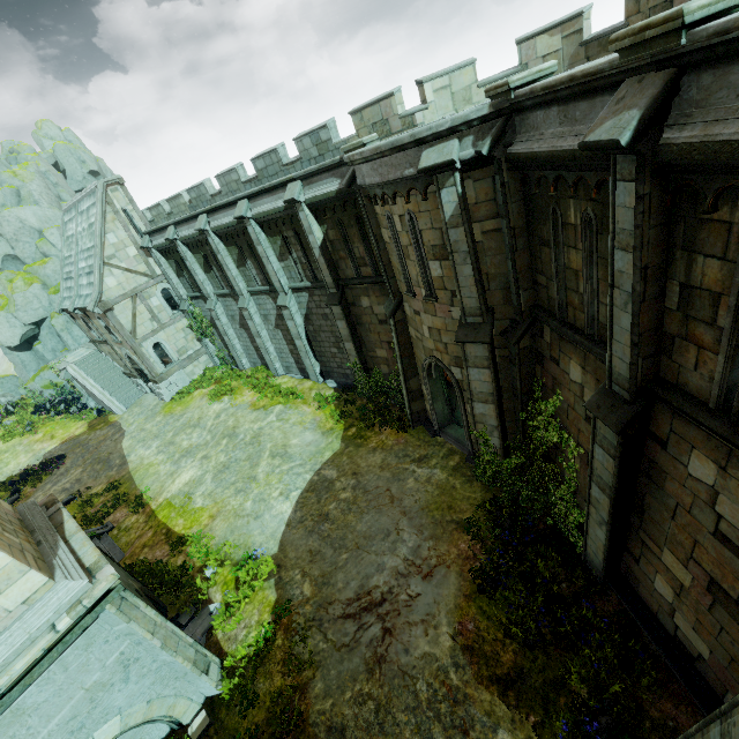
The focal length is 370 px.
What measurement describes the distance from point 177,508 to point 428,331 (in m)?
13.0

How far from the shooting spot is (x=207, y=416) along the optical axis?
22266mm

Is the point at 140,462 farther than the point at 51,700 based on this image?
Yes

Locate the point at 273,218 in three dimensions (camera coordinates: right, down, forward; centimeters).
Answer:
(-431, -674, 1653)

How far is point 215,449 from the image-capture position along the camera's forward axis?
61.0 feet

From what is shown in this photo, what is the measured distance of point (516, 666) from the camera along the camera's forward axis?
27.1 ft

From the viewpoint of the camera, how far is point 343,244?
598 inches

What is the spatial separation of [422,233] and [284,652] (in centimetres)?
1165

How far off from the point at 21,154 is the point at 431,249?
160 feet

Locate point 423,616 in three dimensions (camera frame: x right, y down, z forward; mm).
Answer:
(1411, 6479, 9711)

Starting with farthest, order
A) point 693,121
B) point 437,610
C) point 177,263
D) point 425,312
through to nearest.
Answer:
point 177,263, point 425,312, point 437,610, point 693,121

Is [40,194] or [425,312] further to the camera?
[40,194]

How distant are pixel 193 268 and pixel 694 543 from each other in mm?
24519

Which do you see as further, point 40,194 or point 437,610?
point 40,194

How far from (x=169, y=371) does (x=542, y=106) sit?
26160 mm

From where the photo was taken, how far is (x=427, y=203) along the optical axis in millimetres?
9156

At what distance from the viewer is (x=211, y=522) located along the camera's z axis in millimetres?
14445

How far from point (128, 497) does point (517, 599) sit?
18081mm

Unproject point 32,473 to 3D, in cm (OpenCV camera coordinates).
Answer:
(-2152, 668, 2362)

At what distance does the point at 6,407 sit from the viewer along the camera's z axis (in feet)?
106

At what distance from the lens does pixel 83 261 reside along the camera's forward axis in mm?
24094

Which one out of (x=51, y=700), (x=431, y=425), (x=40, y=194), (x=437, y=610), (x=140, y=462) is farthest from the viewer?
(x=40, y=194)

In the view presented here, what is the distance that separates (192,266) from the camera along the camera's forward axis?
2225cm
